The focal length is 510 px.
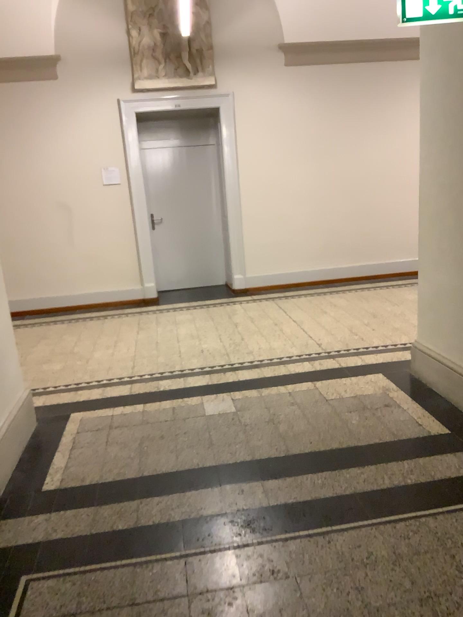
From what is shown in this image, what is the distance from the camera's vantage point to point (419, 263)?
3.45 metres

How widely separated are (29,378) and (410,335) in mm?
3308

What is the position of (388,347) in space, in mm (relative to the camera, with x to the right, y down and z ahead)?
(1320, 380, 4297)

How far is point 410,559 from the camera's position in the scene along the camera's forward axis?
197 centimetres

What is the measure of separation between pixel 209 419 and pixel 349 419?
867 mm

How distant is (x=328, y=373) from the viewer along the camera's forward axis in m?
3.87

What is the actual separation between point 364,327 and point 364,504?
274 cm

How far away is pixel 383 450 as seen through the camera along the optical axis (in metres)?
2.74

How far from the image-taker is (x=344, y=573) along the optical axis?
1.93 m

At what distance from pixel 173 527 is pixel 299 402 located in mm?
1393

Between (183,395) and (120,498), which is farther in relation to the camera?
(183,395)

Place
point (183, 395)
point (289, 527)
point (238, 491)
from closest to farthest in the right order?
point (289, 527)
point (238, 491)
point (183, 395)

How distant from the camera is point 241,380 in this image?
386cm

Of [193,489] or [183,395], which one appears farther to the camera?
[183,395]

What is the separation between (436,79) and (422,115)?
8.4 inches

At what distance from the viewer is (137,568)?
6.63ft

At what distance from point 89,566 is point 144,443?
99cm

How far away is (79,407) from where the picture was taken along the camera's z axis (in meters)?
3.57

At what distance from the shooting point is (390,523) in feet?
7.14

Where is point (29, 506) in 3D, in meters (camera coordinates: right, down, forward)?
(-0.97, 0.98, 2.46)

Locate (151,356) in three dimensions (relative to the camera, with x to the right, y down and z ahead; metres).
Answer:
(-0.69, 0.49, 4.53)

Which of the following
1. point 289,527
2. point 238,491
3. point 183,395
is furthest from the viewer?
point 183,395

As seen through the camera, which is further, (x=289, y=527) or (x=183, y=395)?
(x=183, y=395)
